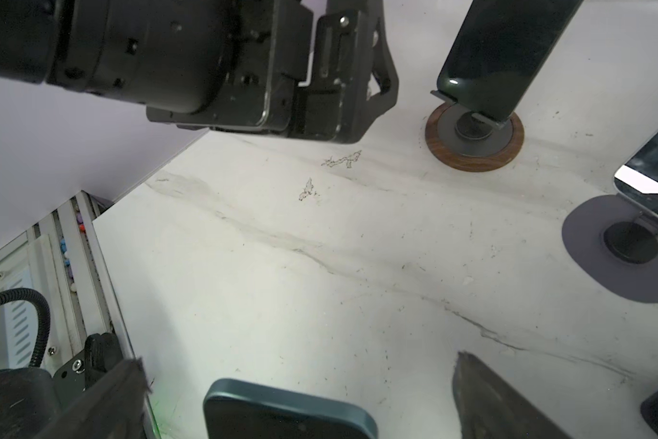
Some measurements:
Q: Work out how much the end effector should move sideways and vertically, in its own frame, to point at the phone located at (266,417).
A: 0.4 in to the left and 1.6 in down.
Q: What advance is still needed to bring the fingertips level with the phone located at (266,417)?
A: 0.4 in.
